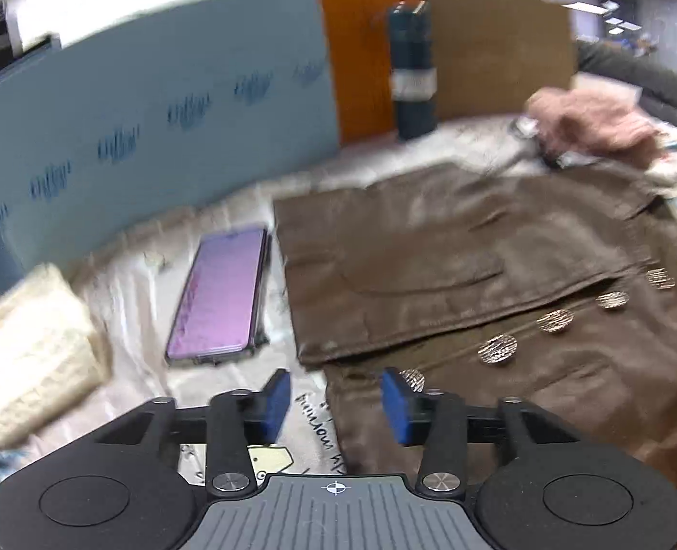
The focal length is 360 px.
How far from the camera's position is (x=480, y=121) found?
569mm

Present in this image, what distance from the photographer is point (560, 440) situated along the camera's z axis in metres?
0.071

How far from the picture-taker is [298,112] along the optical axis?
1.492 ft

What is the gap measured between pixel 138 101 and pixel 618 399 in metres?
0.489

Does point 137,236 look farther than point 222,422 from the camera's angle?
Yes

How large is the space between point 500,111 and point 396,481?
76.7 cm

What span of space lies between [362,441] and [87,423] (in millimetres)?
197

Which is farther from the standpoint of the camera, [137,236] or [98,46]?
[137,236]

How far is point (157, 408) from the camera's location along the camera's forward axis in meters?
0.085

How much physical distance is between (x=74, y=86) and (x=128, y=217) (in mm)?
172

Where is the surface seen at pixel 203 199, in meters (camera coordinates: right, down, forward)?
(-0.170, -0.096, 0.425)

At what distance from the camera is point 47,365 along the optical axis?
8.33 inches

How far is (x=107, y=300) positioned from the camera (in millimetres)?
295

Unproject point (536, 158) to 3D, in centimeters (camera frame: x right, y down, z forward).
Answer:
(27.4, -16.5, 42.6)

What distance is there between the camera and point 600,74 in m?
1.337

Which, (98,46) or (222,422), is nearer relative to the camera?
(222,422)

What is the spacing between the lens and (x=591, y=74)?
139.1 centimetres

